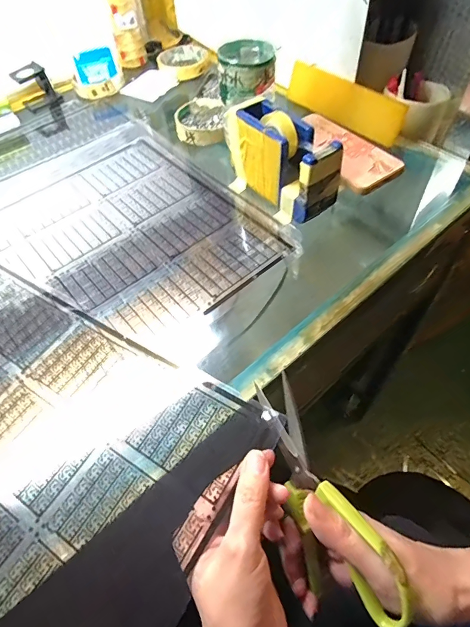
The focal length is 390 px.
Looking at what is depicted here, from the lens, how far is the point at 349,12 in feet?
1.54

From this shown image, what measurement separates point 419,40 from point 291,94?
19.0cm

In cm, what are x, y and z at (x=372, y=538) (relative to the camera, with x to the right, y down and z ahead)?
(8.0, 13.1, 22.6)

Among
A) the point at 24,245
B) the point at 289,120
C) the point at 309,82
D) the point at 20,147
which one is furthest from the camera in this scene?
the point at 20,147

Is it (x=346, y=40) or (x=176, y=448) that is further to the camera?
(x=346, y=40)

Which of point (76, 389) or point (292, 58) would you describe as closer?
point (76, 389)

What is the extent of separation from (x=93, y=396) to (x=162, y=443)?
7.6 cm

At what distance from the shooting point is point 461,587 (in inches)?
9.11

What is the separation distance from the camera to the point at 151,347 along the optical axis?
341 millimetres

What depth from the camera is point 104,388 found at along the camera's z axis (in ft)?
1.07

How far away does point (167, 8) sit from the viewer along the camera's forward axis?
0.73 m

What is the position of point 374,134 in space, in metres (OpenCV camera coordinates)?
(0.188, -0.241, 0.526)

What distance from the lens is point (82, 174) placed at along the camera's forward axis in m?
0.51

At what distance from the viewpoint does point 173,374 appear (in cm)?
32.1

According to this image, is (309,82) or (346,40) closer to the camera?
(346,40)

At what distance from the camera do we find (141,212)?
1.498ft

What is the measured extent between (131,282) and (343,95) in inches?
15.64

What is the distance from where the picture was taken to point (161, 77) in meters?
0.64

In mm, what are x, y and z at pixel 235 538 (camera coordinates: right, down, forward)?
(0, 134, 232)

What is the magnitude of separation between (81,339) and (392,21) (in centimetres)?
59.7

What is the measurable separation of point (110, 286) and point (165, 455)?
0.603 feet

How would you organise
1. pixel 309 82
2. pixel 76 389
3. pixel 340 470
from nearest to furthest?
pixel 76 389 → pixel 309 82 → pixel 340 470

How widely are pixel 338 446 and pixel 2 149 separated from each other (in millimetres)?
1032
